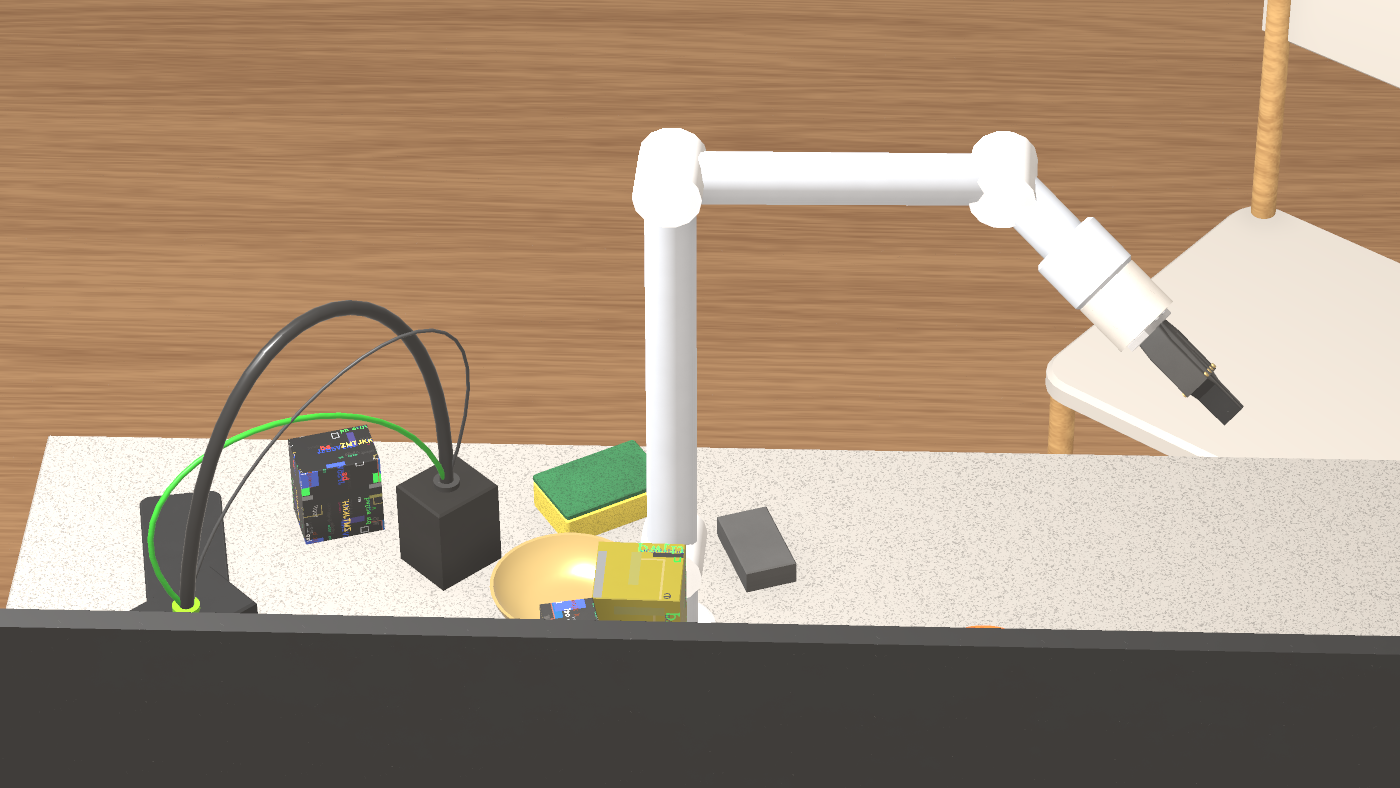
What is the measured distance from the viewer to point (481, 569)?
3953 millimetres

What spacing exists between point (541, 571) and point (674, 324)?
39.6 cm

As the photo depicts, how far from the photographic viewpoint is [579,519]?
3.963 meters

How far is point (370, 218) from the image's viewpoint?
5.883 meters

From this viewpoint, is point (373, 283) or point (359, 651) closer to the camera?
point (359, 651)

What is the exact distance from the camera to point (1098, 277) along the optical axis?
363.3 cm

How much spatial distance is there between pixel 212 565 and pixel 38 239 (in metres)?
1.986

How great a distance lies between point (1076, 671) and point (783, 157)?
1.836 ft

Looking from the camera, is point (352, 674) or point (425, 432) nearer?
point (352, 674)

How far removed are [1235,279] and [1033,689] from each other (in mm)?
1820

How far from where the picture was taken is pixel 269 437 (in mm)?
5528

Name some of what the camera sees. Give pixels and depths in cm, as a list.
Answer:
- sponge (594, 491): 398.0 cm

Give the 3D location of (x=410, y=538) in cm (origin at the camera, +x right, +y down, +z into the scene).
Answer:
(-25.2, 12.6, 393.2)

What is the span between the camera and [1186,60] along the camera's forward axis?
6.150 metres

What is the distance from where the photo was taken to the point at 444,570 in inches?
154.13

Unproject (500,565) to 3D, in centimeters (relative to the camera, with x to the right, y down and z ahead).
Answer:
(-17.3, 14.8, 390.7)

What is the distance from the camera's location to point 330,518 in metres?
3.970

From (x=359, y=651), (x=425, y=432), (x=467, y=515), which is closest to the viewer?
(x=359, y=651)
